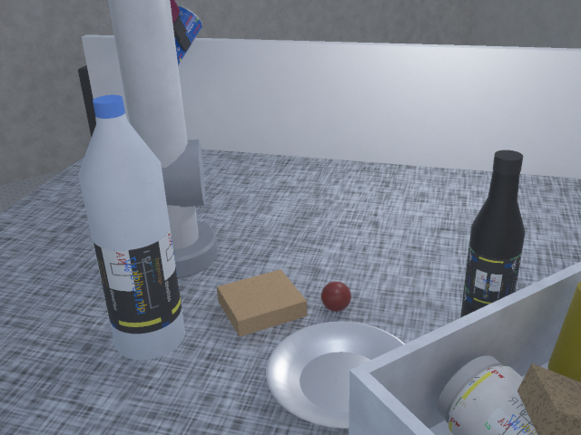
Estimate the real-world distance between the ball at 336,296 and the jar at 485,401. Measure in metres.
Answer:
The estimated distance from the jar at 485,401 to the ball at 336,296 is 0.284 m.
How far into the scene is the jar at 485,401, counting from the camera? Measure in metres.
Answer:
Looking through the camera, the jar at 485,401 is about 0.535 m away.
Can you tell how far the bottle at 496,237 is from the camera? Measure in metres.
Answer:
Measured from the camera, the bottle at 496,237 is 0.691 m away.
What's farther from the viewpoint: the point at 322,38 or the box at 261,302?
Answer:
Depth comparison of the point at 322,38 and the box at 261,302: the farther is the point at 322,38.
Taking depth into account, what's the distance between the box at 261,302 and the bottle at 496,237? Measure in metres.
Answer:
The box at 261,302 and the bottle at 496,237 are 0.300 m apart.
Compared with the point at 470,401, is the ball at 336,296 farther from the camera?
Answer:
yes
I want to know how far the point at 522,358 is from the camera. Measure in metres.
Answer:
Measured from the camera, the point at 522,358 is 0.675 m away.
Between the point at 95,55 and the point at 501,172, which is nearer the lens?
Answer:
For the point at 501,172 versus the point at 95,55, closer to the camera is the point at 501,172.
